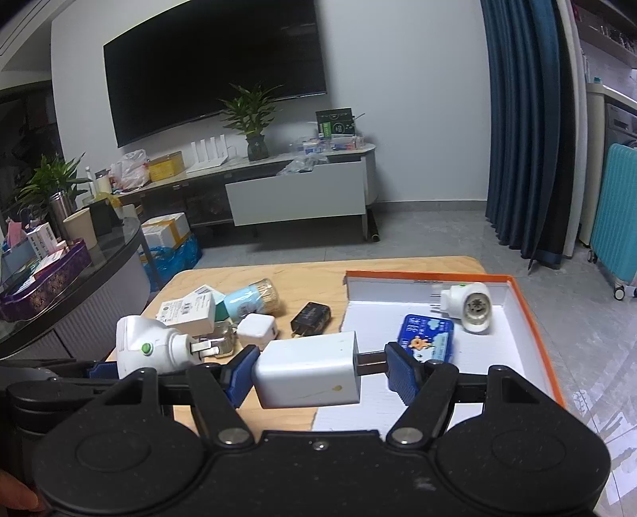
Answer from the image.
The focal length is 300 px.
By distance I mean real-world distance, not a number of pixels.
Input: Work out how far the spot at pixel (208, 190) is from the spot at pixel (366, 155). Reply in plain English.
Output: My estimate is 0.81 m.
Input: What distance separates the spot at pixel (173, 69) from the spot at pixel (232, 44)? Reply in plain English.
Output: They're about 0.39 m apart.
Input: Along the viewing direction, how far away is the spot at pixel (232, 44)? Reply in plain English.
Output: Around 1.17 m.
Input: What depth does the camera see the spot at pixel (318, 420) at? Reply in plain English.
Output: It's 0.27 m away.
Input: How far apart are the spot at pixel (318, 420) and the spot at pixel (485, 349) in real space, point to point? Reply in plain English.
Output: About 0.21 m.
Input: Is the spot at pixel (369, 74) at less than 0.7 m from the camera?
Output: no
